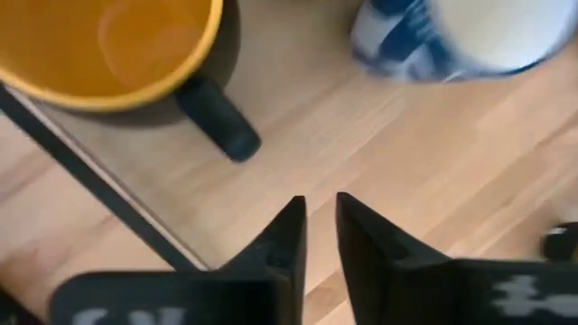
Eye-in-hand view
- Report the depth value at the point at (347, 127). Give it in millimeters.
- 234 millimeters.
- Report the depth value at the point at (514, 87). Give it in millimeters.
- 422 millimeters.
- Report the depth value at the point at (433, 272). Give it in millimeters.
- 41 millimeters.
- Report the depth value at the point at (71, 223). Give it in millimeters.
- 338 millimeters.
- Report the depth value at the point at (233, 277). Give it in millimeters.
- 35 millimeters.
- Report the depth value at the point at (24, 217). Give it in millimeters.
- 327 millimeters.
